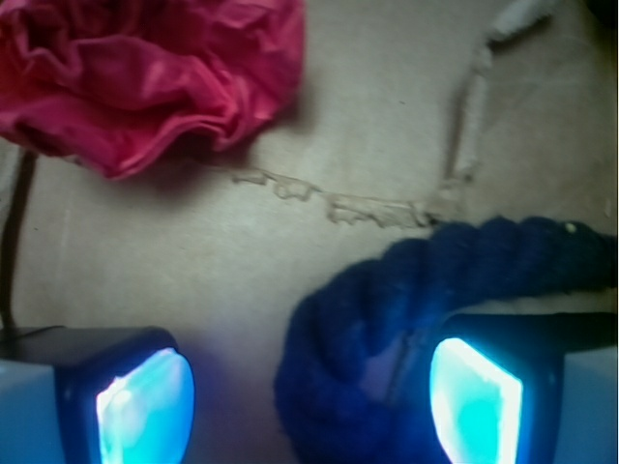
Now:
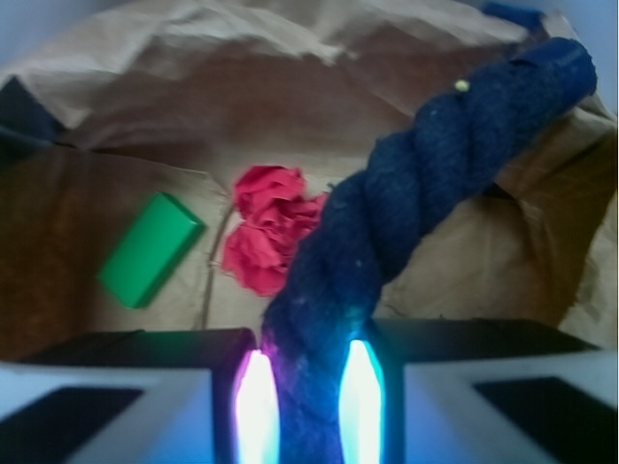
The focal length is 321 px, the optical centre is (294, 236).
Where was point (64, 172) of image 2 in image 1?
out of view
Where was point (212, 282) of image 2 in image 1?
[34, 177]
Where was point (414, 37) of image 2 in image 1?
out of view
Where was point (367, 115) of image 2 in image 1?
out of view
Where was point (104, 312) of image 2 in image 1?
out of view
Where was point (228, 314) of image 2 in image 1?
[63, 248]
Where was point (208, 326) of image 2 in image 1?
[23, 274]
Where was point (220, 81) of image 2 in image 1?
out of view
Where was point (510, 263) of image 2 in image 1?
out of view
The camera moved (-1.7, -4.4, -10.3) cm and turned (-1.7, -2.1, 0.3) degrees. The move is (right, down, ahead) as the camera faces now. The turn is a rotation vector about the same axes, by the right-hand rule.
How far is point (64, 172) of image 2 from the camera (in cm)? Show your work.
Same point in image 1: out of view, so can't triangulate
Depth by eye ≈ 17.3 cm
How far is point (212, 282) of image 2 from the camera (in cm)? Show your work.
Same point in image 1: (34, 177)
Lens distortion: too large to triangulate
Depth by eye ≈ 18.2 cm
